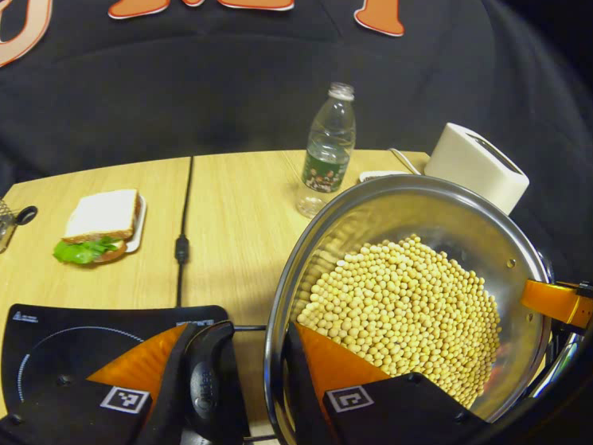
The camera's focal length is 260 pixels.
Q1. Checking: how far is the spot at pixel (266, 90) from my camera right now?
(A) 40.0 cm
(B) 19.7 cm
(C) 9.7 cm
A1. A

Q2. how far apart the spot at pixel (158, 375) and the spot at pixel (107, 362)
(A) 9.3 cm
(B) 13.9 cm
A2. B

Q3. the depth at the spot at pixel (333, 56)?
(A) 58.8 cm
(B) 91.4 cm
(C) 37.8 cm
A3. C

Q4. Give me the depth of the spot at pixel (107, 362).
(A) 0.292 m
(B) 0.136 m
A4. B

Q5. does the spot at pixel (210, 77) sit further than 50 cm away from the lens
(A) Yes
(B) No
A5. B

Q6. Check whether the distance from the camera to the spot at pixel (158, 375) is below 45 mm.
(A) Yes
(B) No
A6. B

